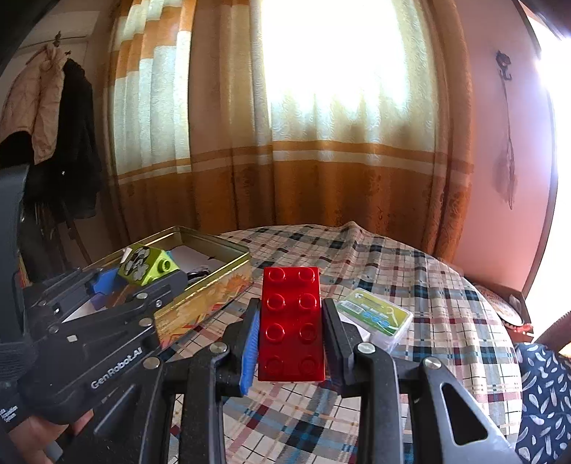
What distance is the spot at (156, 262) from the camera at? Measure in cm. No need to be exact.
14
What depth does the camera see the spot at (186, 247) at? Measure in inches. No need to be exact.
16
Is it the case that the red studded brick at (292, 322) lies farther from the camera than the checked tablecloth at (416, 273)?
No.
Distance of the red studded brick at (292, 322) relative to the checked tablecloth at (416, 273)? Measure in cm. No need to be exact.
27
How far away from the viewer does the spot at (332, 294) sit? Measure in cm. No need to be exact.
28
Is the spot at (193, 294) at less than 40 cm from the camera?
Yes.
